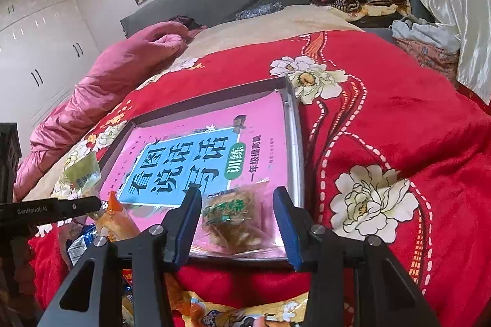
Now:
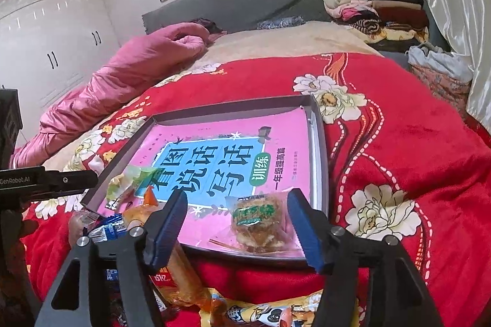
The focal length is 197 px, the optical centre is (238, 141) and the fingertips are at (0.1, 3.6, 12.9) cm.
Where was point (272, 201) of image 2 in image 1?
[243, 196]
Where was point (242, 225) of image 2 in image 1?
[212, 224]
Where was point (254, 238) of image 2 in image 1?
[226, 238]
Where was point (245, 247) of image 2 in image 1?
[218, 248]
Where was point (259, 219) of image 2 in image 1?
[228, 217]
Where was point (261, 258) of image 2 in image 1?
[234, 259]
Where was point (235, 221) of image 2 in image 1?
[205, 220]
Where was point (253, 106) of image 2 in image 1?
[227, 96]
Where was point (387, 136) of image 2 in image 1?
[371, 110]
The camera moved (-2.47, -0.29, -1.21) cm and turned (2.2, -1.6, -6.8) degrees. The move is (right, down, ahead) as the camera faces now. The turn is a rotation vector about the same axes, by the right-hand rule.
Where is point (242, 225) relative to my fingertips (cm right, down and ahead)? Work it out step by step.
Same point in image 1: (212, 224)
Lens distortion: too large to triangulate
Estimated depth ≈ 13.5 cm
Right of the camera ≈ 0.3 cm
Down from the camera ≈ 6.2 cm
Offset = (right, down, depth) − fingertips = (0.3, 6.2, 13.5) − (0.1, 3.6, 12.9) = (0.2, 2.6, 0.6) cm
Between the fingers? no
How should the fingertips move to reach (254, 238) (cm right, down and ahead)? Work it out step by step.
Same point in image 1: (226, 238)
Lens distortion: too large to triangulate
Estimated depth ≈ 13.0 cm
Right of the camera ≈ 1.2 cm
Down from the camera ≈ 7.0 cm
Offset = (right, down, depth) − fingertips = (1.2, 7.0, 13.0) − (0.1, 3.6, 12.9) = (1.1, 3.4, 0.1) cm
Between the fingers? no
